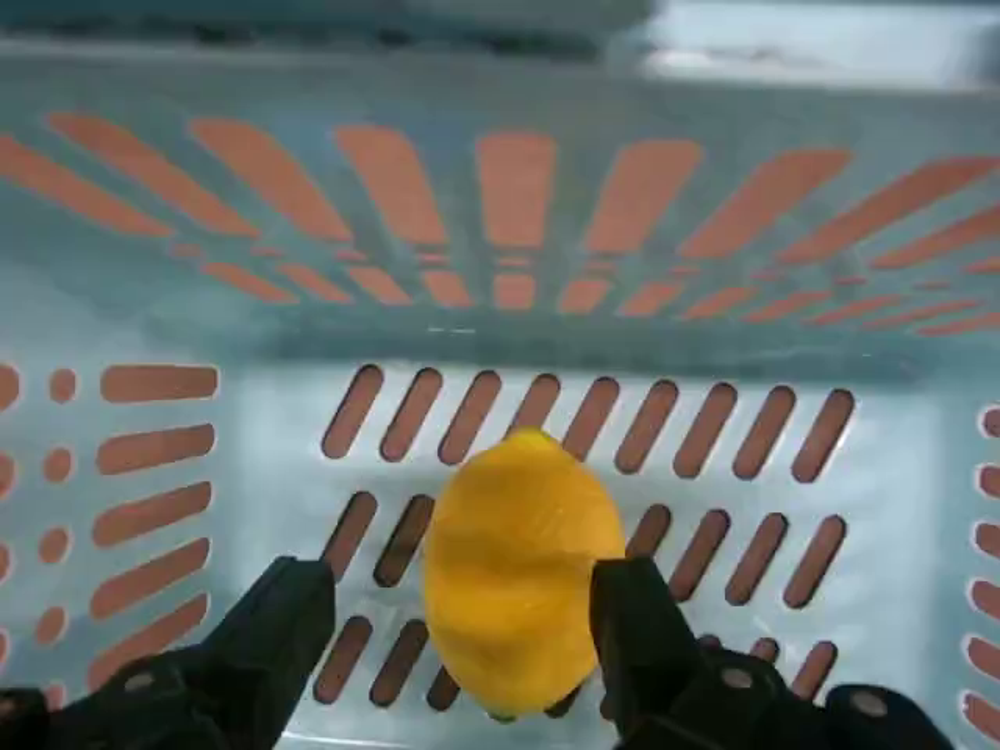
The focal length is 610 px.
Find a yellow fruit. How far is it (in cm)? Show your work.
Pixel: (516, 569)
Endpoints: (483, 706), (551, 440)
Span in pixels = sqrt((551 - 483)**2 + (706 - 440)**2) = 275 px
Real span ~ 8.2 cm
Depth = focal length * real span / span in pixels = 610 * 8.2 / 275 = 18.2 cm
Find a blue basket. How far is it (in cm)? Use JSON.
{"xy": [625, 391], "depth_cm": 22.4}
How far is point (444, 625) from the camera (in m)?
0.176
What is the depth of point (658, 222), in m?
0.106
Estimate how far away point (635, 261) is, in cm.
13.3
